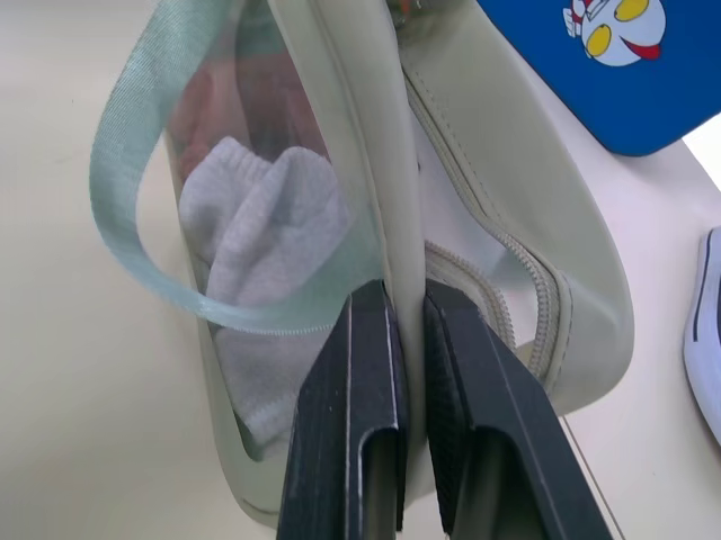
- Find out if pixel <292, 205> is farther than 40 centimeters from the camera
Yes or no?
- no
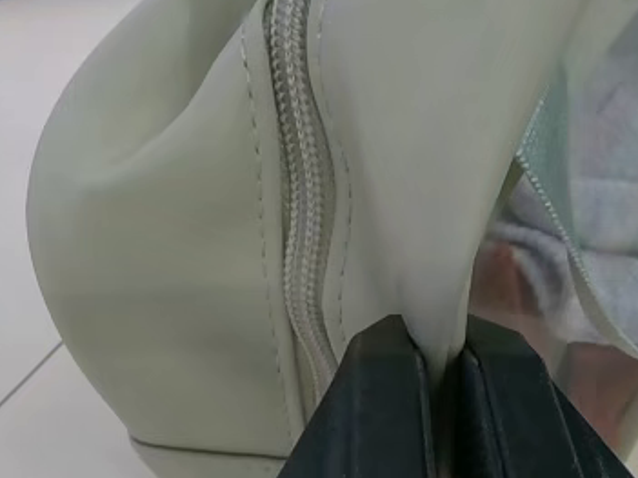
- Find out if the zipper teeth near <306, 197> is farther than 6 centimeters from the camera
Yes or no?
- yes
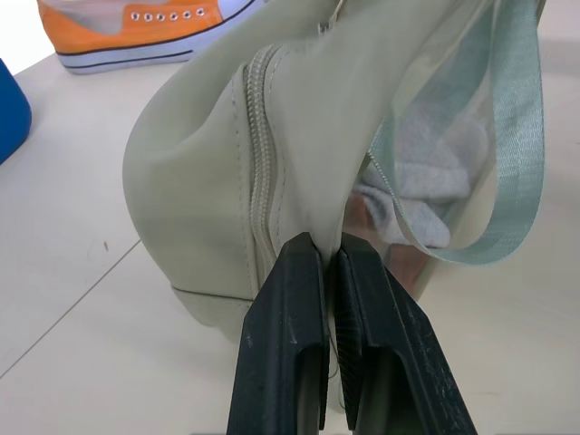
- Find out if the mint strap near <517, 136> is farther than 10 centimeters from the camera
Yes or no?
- yes
